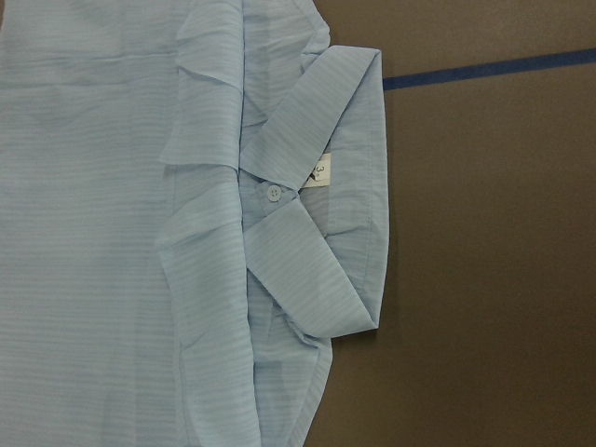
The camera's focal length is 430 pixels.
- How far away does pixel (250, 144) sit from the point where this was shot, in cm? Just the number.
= 33.3
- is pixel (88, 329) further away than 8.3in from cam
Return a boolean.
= True
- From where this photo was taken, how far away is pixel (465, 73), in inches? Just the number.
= 11.9
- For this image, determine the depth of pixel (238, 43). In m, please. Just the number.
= 0.358
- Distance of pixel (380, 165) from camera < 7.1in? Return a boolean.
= False
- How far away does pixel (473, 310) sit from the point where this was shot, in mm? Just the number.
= 269
